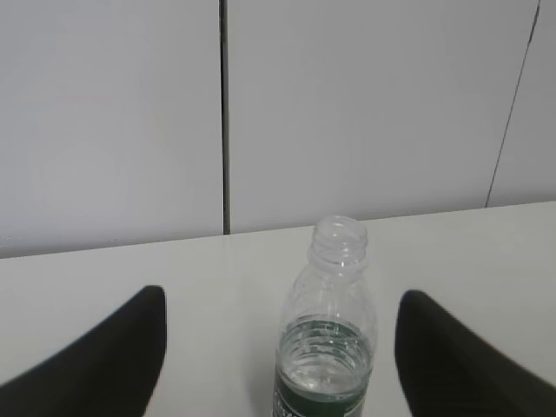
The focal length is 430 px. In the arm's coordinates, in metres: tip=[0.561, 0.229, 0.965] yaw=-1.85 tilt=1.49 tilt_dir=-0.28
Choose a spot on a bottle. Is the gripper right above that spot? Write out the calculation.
Bottle: at (325, 352)
Spot straight below the gripper: below the picture
Error right in the picture ≈ 0.024 m
Error up in the picture ≈ 0.077 m
Picture right, in the arm's axes = (cos(yaw), sin(yaw)) = (cos(-1.85), sin(-1.85)) = (-0.276, -0.961)
Picture up, in the arm's axes = (-sin(yaw), cos(yaw)) = (0.961, -0.276)
Move = error right * picture right + error up * picture up = 0.024 * (-0.276, -0.961) + 0.077 * (0.961, -0.276) = (0.067, -0.044) m
New position = tip + move = (0.561, 0.229) + (0.067, -0.044) = (0.628, 0.185) m
Length of the move = sqrt(0.067^2 + (-0.044)^2) = 0.080 m
Lined up (within 0.02 m)? 0.080 >= 0.02, so no
